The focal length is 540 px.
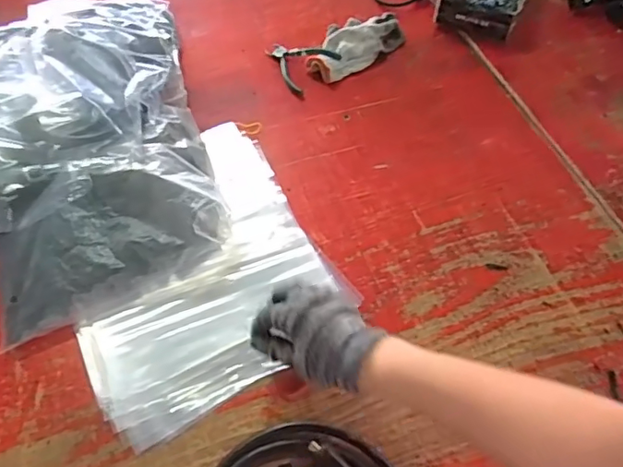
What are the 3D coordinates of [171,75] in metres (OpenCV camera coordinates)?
(-0.203, -0.229, 0.756)

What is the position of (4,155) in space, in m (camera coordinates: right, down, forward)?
(-0.365, -0.092, 0.618)

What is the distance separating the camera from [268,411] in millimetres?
550

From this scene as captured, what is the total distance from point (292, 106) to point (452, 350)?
403mm

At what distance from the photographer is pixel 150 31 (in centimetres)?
80.0

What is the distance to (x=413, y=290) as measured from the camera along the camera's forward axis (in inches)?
24.32

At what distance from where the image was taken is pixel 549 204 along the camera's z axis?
0.673 metres

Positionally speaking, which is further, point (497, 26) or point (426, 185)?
point (497, 26)

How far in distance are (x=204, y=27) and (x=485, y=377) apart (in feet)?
2.343

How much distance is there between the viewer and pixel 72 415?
1.780 ft

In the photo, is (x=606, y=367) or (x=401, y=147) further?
(x=401, y=147)

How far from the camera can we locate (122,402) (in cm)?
53.6

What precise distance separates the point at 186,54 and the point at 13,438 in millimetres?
581

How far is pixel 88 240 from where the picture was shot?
0.599 metres

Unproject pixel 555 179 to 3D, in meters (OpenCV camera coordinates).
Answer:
(0.305, -0.069, 0.687)

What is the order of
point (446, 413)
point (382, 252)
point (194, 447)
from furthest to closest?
1. point (382, 252)
2. point (194, 447)
3. point (446, 413)

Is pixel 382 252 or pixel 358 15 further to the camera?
pixel 358 15

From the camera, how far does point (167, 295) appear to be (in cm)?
61.4

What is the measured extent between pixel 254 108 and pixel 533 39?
1.438ft

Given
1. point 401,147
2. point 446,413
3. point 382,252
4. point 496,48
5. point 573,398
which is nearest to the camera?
point 573,398

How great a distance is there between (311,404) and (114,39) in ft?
1.924

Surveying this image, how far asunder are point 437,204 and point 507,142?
143mm

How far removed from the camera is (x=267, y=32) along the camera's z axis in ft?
2.799
